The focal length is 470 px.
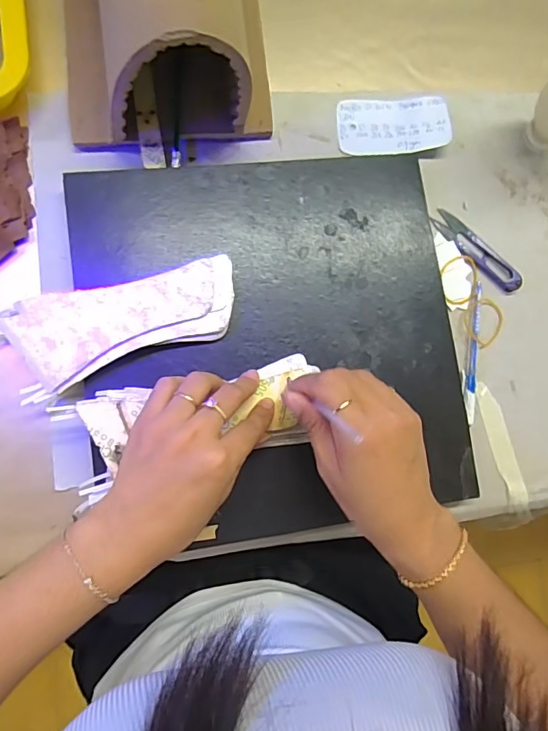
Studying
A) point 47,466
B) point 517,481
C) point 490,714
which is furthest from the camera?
point 517,481

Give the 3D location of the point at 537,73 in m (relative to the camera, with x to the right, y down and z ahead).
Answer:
(0.257, -0.284, 0.456)

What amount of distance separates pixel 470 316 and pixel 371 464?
217 mm

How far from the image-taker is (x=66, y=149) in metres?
0.388

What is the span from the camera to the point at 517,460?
1.403ft

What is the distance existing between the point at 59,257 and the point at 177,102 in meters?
0.162

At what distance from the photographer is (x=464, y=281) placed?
1.413 ft

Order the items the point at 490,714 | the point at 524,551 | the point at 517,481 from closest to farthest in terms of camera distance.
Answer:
the point at 490,714 → the point at 517,481 → the point at 524,551

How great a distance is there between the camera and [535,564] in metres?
1.287

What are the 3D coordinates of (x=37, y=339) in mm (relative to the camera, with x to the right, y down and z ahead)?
(-176, -19, 348)

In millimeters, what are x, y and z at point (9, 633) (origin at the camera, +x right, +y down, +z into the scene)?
(-148, 150, 262)

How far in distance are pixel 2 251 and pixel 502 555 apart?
1.424m

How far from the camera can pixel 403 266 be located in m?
0.403

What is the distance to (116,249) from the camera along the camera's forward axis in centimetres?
37.6

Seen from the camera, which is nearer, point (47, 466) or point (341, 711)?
point (341, 711)

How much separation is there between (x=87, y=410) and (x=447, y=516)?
0.841ft

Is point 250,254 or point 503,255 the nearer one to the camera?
point 250,254

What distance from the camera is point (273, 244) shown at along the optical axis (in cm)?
38.8

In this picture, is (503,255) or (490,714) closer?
(490,714)

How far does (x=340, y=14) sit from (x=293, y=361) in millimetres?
333

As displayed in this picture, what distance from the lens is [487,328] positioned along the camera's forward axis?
0.432 m

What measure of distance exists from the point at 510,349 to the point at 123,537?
0.367 metres

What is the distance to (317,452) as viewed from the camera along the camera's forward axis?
0.304 metres
